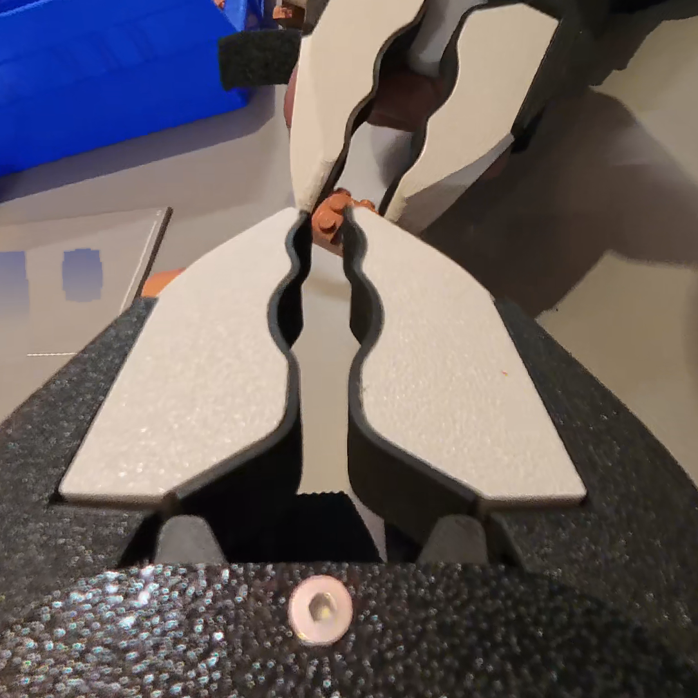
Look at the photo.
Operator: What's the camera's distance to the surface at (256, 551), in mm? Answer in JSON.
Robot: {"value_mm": 189}
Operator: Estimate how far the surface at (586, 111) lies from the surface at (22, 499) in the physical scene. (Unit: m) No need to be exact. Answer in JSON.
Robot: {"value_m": 0.28}
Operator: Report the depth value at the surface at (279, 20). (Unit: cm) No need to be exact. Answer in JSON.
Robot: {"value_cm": 33}
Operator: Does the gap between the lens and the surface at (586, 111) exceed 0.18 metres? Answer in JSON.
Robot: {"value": true}
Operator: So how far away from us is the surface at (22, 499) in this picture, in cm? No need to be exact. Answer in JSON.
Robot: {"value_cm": 6}
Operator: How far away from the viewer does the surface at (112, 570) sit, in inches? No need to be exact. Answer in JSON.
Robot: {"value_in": 2}
